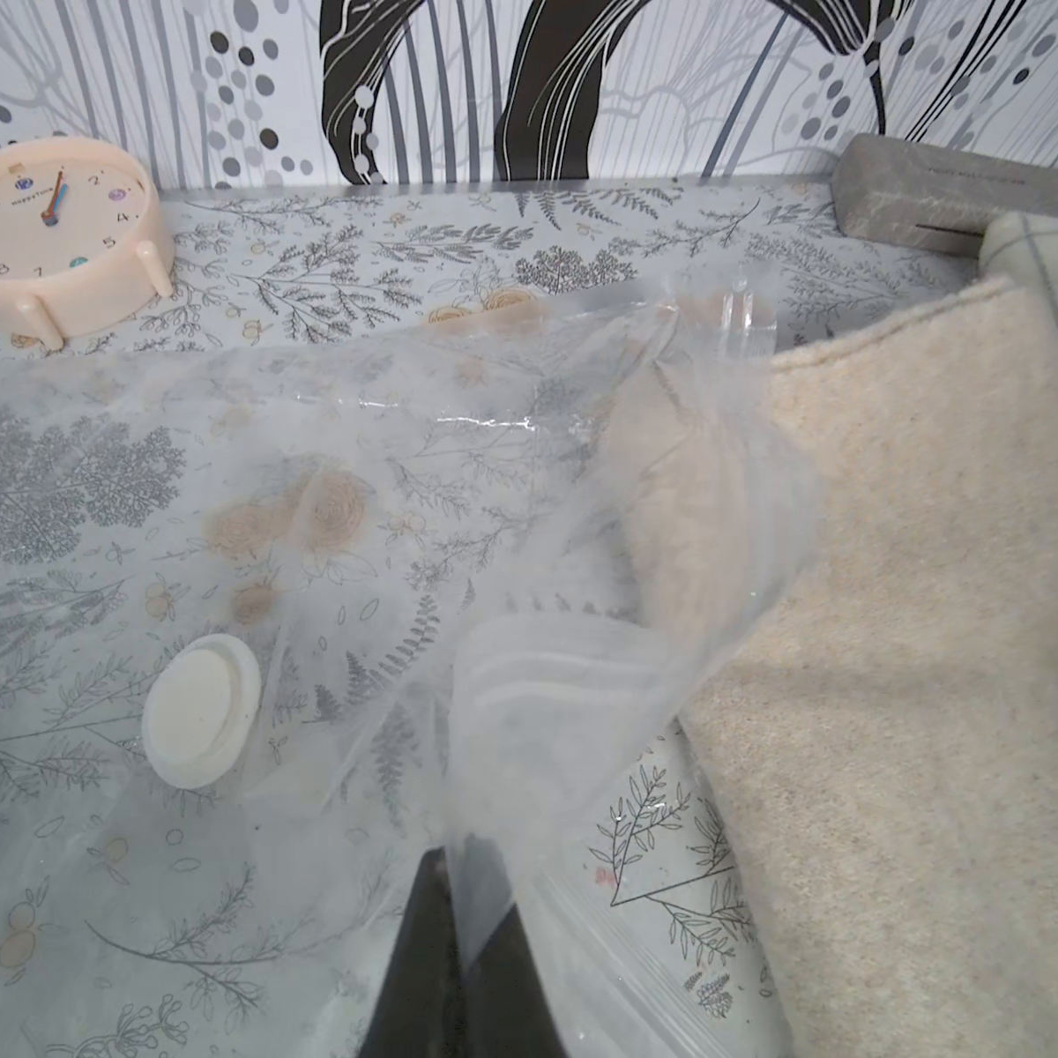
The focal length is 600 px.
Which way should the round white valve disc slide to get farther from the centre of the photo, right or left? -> left
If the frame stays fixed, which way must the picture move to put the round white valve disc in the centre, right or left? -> right
